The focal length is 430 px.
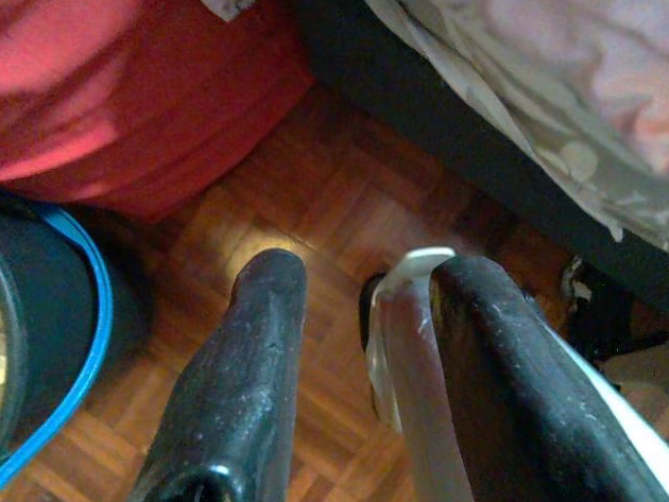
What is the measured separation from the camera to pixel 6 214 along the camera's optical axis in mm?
381

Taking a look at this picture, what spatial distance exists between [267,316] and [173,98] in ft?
1.267

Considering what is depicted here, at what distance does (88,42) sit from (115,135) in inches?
3.67

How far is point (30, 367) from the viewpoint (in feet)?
1.079

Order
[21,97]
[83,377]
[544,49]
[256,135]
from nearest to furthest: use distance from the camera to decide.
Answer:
[544,49] → [21,97] → [83,377] → [256,135]

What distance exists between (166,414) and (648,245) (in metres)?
0.457

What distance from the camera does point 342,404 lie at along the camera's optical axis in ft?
1.971

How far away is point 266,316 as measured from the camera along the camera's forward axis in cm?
6.9

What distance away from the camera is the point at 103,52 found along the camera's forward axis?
312mm

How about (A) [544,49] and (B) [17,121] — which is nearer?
(A) [544,49]

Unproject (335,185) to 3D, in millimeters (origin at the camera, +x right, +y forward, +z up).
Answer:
(0, 596, 92)

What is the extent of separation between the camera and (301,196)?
0.599 meters

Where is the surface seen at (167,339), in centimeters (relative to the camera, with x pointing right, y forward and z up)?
(-23.9, 61.2, -12.6)

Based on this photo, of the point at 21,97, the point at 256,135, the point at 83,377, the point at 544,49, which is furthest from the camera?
the point at 256,135

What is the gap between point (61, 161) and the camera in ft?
1.169

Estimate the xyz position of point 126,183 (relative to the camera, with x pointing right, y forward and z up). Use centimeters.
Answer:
(-21.6, 44.4, 7.1)

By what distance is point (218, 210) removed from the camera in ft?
1.983

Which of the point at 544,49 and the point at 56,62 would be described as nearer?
the point at 544,49

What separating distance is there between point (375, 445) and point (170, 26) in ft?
1.821

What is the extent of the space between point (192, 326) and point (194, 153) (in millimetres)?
255

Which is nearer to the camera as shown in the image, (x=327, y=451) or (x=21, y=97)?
(x=21, y=97)

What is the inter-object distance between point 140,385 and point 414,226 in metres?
0.452

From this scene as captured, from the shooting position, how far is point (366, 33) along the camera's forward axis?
0.357 m
